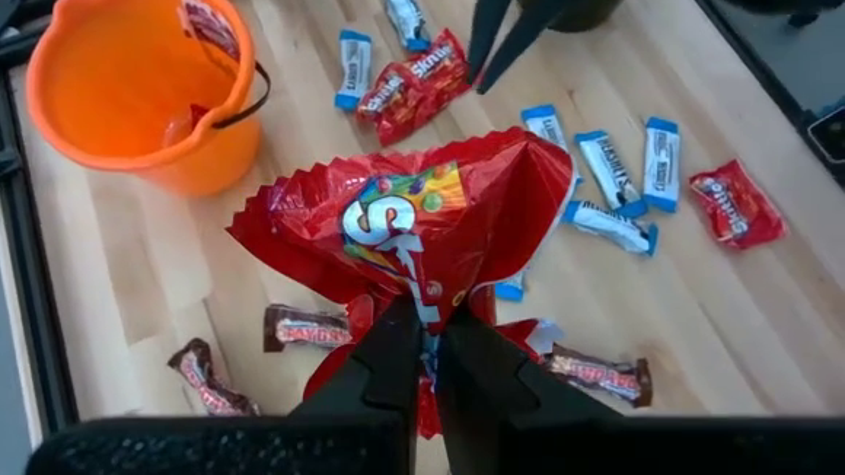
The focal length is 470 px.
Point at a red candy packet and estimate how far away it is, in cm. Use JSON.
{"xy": [746, 220], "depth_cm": 42.5}
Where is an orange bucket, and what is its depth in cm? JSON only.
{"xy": [143, 67], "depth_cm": 43.2}
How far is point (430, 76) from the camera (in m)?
0.477
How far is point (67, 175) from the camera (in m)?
0.467
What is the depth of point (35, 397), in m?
0.391
